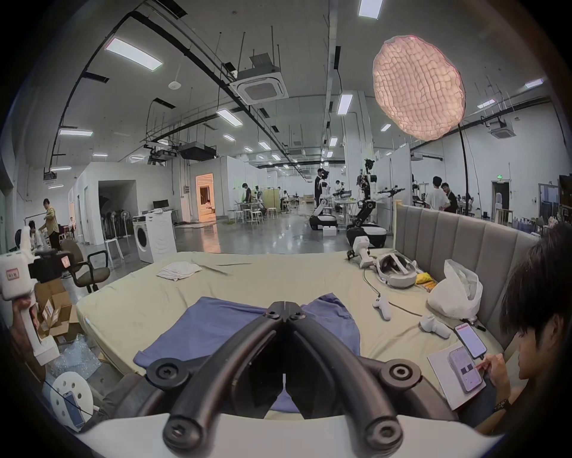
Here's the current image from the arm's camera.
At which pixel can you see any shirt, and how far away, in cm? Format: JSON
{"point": [216, 323], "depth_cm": 53}
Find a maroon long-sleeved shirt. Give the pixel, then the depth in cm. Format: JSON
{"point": null, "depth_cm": null}
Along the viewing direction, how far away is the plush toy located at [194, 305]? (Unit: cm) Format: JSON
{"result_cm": null}
